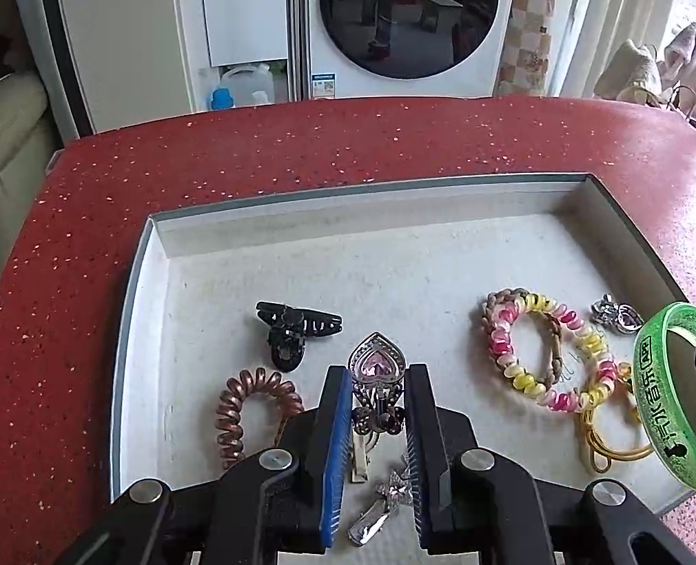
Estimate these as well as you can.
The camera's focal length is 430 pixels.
which of point (x=544, y=466) and point (x=459, y=388) does the camera see from farther away point (x=459, y=388)
depth from camera for point (x=233, y=261)
Roughly is fine. Write numbers in words. twenty-five centimetres
Find the distance between point (x=620, y=67) and the camera. Roughly is fine. Write numbers in words. seventy centimetres
From the camera's point of view, is point (x=527, y=14) or point (x=403, y=278) farther away? point (x=527, y=14)
Range to point (x=587, y=422)? Roughly is fine. Write numbers in words. seventeen centimetres
Estimate, in the real 3D scene, the distance from point (x=527, y=14) to point (x=403, y=278). Roughly is fine. Write numbers in words. one hundred twenty-five centimetres
